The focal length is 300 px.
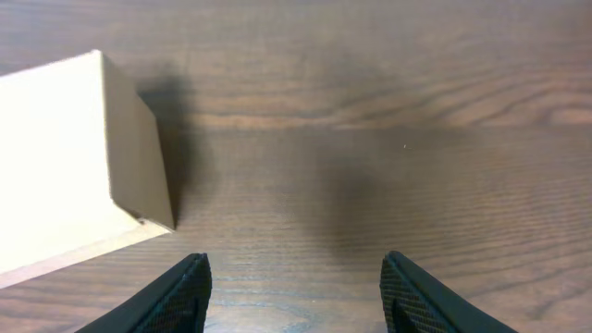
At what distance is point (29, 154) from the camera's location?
0.198 m

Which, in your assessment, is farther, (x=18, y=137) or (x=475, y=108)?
(x=475, y=108)

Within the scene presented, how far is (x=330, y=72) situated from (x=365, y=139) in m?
0.094

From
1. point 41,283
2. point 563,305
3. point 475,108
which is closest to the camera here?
point 563,305

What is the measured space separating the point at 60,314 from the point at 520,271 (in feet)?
1.289

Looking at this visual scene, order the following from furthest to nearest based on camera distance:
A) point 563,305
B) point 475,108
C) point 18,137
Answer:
point 475,108
point 563,305
point 18,137

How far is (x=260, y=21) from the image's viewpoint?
0.384 m

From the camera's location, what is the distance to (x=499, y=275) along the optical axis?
0.827 feet

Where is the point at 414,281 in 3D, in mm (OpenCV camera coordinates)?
(29, 28, 71)

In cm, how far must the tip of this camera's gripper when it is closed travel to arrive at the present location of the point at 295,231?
18.1

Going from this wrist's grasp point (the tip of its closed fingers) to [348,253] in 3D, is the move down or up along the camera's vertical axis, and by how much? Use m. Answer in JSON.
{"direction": "down", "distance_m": 0.043}

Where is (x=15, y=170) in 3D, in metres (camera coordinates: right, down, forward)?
(-0.180, 0.004, 0.192)

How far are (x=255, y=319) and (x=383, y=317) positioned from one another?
0.343 ft

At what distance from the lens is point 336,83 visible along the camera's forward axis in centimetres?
33.9

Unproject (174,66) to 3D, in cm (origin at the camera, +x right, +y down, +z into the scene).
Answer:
(-14.3, -11.9, 35.9)

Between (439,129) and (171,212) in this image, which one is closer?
(171,212)

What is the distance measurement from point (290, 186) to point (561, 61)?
1.120 feet

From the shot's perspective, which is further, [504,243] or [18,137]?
[504,243]

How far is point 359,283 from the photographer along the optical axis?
0.835 ft

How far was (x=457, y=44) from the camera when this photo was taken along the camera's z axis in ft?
1.169

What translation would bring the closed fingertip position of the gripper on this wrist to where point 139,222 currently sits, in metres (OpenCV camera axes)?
(-0.107, 0.005, 0.113)

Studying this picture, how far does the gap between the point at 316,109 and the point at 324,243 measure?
14.3 centimetres

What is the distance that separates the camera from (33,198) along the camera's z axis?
0.599 feet

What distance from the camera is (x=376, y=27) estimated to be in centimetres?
37.2

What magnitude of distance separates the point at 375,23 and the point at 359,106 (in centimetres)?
12.8

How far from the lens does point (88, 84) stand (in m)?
0.222

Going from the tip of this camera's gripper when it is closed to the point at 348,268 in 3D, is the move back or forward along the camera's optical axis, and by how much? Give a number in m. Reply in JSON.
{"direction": "forward", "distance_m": 0.165}
